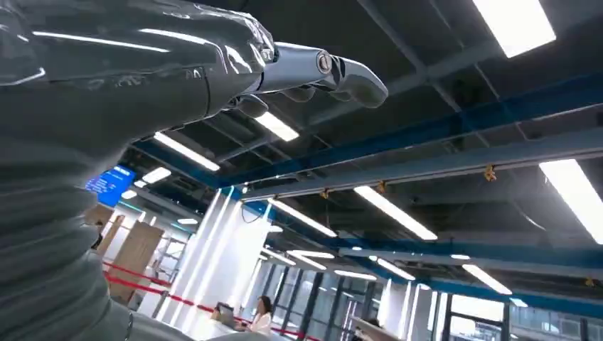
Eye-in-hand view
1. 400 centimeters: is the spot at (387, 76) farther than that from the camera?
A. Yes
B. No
B. No
